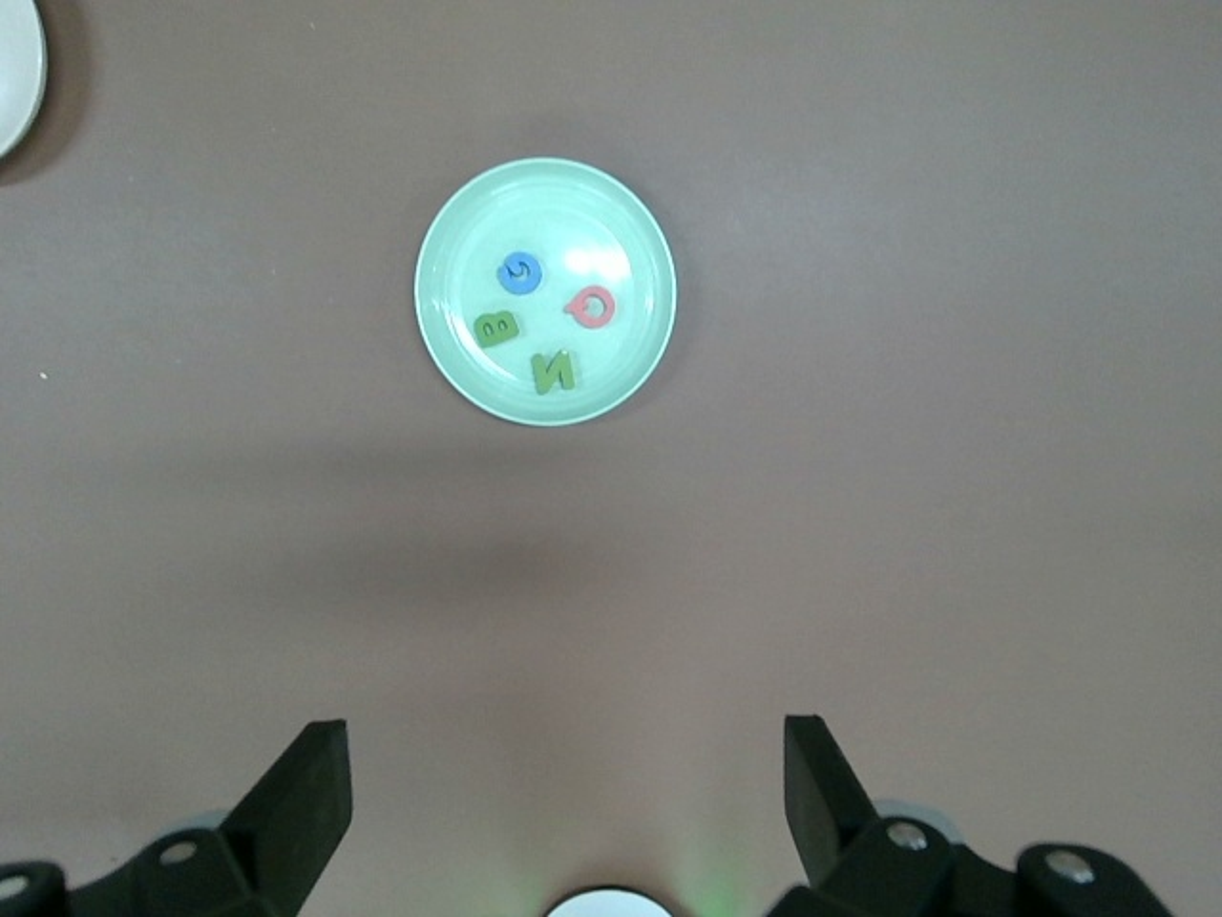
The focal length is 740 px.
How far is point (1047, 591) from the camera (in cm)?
62.2
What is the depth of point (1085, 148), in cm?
55.7
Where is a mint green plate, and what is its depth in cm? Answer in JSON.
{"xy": [545, 268], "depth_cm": 57.4}
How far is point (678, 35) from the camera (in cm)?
54.5
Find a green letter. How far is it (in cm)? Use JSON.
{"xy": [554, 371], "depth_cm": 58.4}
